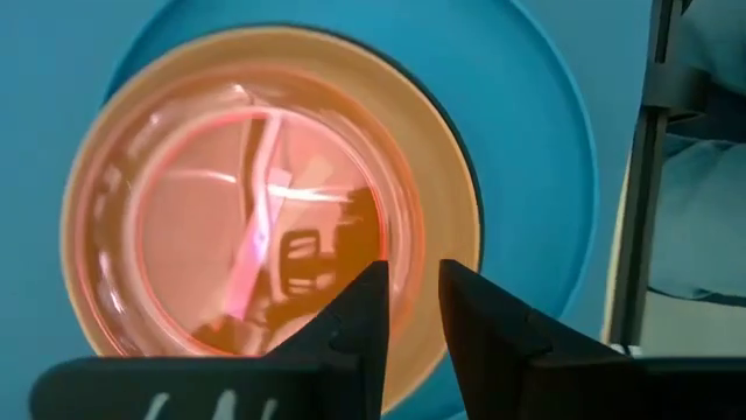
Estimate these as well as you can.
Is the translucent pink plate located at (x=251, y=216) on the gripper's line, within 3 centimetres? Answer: nope
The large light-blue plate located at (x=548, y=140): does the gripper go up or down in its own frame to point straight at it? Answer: up
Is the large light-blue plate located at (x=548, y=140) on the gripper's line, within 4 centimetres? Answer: nope
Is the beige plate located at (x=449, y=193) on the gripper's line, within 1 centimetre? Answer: nope
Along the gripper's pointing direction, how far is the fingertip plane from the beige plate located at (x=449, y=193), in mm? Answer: approximately 66 millimetres
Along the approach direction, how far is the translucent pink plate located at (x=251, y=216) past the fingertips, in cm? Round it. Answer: approximately 7 centimetres
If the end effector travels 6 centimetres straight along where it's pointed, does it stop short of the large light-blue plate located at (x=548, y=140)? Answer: yep
